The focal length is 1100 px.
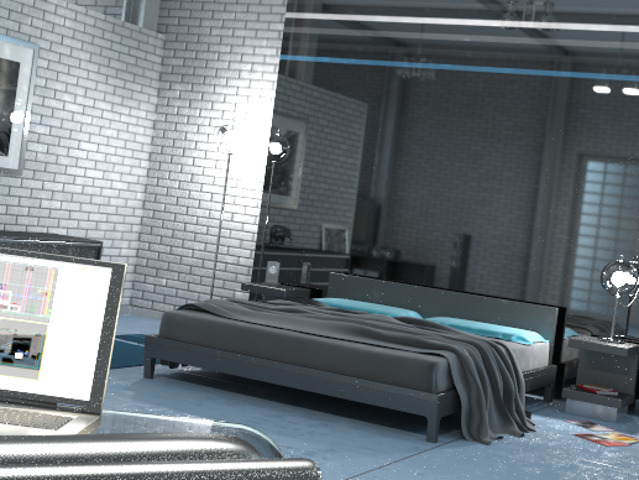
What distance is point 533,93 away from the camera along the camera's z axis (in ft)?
26.3

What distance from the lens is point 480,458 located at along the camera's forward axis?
556 cm

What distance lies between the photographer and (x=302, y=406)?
6.39 metres

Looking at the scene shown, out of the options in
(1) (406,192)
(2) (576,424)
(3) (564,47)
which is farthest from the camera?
(1) (406,192)

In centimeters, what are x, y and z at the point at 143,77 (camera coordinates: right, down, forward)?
(-153, -142, 958)

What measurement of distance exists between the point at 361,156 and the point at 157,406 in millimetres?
3391

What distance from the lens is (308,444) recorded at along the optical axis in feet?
17.7

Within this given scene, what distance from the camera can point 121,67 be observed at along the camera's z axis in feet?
30.5

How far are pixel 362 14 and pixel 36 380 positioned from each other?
23.2ft

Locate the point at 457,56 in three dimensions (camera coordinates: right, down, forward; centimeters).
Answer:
(106, -140, 829)

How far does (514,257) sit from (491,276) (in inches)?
8.9

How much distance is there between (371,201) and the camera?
28.2 feet

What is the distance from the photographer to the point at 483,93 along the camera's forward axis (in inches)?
322

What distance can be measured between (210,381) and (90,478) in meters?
6.22

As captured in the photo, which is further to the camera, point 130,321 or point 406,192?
point 130,321

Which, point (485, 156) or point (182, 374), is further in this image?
point (485, 156)

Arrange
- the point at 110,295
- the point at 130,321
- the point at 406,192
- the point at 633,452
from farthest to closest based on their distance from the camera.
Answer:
the point at 130,321 > the point at 406,192 > the point at 633,452 > the point at 110,295

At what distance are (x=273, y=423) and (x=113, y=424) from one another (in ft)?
12.6

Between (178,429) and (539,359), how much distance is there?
5.78 metres

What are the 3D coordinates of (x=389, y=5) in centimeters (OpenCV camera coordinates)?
(56, -185, 857)

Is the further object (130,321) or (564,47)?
(130,321)

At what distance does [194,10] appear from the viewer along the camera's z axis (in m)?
9.63

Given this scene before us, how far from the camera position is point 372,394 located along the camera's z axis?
594cm
